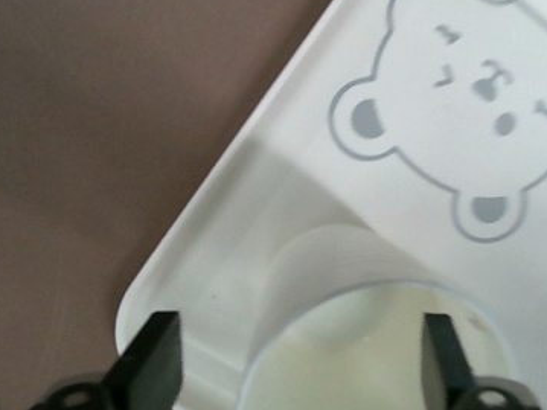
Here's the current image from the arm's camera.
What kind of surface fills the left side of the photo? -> It is a plain, smooth brown surface.
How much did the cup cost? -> Can't tell from the photo.
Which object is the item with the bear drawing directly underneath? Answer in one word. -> Cup
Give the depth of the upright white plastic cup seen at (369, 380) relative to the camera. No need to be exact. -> 22 cm
